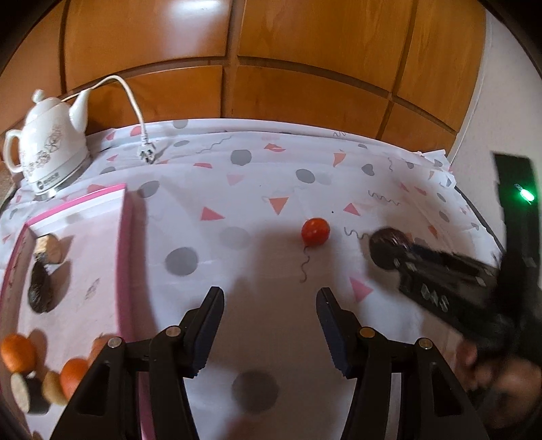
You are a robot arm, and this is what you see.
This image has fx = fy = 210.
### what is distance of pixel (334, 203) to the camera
about 270 millimeters

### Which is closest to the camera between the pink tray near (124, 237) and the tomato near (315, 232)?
the pink tray

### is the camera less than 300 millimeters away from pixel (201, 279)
yes

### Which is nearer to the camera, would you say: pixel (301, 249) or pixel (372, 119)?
pixel (301, 249)

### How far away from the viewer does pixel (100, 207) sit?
about 183 millimeters

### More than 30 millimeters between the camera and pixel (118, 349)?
yes

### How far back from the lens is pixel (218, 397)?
about 102 millimeters

